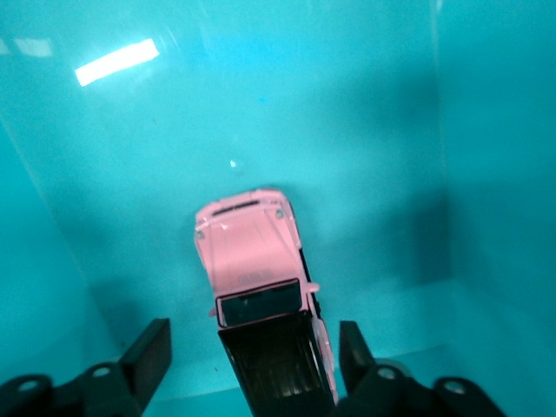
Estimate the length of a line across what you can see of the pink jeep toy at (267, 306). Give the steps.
Real size ≈ 4.9 cm
Edges: (217, 317), (314, 297)
Apparent size = √((314 − 217)² + (317 − 297)²) = 99 px
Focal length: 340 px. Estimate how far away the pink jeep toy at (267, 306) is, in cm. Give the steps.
Distance = focal length × real size ÷ apparent size = 340 × 4.9 ÷ 99 = 16.8 cm
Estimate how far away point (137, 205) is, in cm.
19.1
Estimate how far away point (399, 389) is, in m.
0.101
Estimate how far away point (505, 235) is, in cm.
14.9
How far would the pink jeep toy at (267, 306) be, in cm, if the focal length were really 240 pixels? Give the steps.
Distance = focal length × real size ÷ apparent size = 240 × 4.9 ÷ 99 = 11.9 cm
